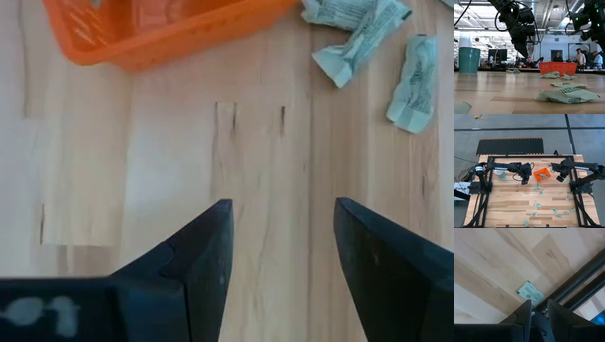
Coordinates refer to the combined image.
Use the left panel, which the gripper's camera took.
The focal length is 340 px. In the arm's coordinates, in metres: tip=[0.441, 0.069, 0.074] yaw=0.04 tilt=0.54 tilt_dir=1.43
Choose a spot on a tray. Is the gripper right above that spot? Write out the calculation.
Tray: at (201, 26)
Spot straight below the gripper: (260, 215)
Error right in the picture ≈ -0.031 m
Error up in the picture ≈ 0.072 m
Picture right, in the arm's axes = (cos(yaw), sin(yaw)) = (cos(0.04), sin(0.04)) = (0.999, 0.040)
Picture up, in the arm's axes = (-sin(yaw), cos(yaw)) = (-0.040, 0.999)
Move = error right × picture right + error up × picture up = -0.031 × (0.999, 0.040) + 0.072 × (-0.040, 0.999) = (-0.034, 0.071) m
Goal = tip + move = (0.441, 0.069) + (-0.034, 0.071) = (0.407, 0.140) m
Distance to move = √((-0.034)² + 0.071²) = 0.079 m
Lined up (within 0.02 m)? 0.079 ≥ 0.02, so no
